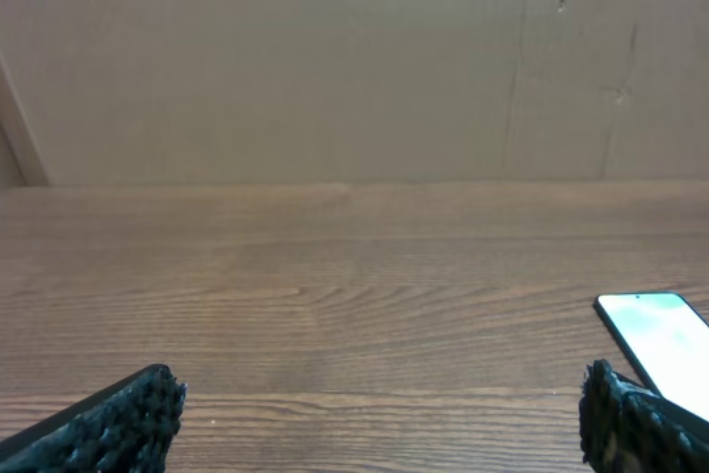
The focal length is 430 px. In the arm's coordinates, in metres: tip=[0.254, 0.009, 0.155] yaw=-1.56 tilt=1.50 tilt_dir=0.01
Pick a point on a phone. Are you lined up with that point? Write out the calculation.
Phone: at (692, 369)
Where the gripper would land if lowered straight down: below the image
Error right in the image ≈ 0.221 m
Error up in the image ≈ 0.149 m
Image right, in the arm's axes = (cos(yaw), sin(yaw)) = (cos(-1.56), sin(-1.56)) = (0.011, -1.000)
Image up, in the arm's axes = (-sin(yaw), cos(yaw)) = (1.000, 0.011)
Move = error right × image right + error up × image up = 0.221 × (0.011, -1.000) + 0.149 × (1.000, 0.011) = (0.151, -0.219) m
New position = tip + move = (0.254, 0.009) + (0.151, -0.219) = (0.405, -0.210) m
Length of the move = √(0.151² + (-0.219)²) = 0.266 m
Lined up (within 0.02 m)? 0.266 ≥ 0.02, so no
